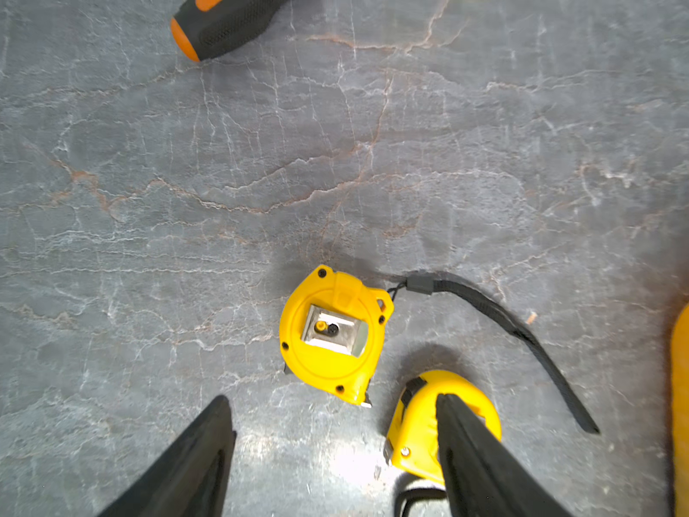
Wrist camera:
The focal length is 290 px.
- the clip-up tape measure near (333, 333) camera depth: 6.1 inches.
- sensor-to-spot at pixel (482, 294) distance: 7.3 inches.
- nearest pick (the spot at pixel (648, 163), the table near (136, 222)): The table near (136, 222).
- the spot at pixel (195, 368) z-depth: 6.9 inches.
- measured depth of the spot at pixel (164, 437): 6.9 inches.
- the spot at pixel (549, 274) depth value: 7.7 inches.
